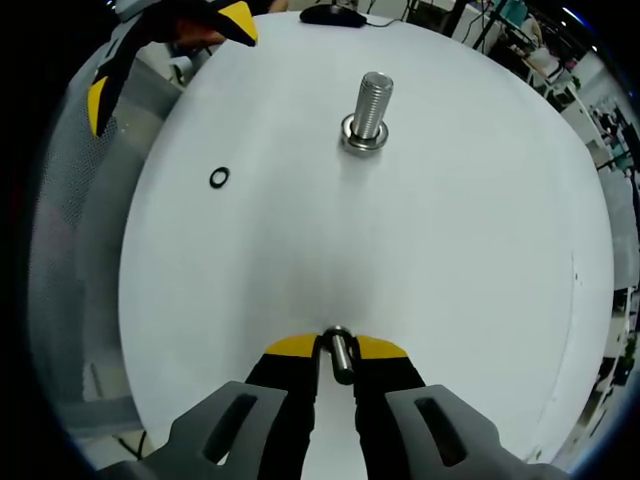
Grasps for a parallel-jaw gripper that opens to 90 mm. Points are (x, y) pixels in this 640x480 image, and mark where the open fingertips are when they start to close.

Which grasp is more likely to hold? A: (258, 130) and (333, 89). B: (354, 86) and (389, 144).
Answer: B

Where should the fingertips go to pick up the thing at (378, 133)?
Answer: [[339, 105], [398, 121]]

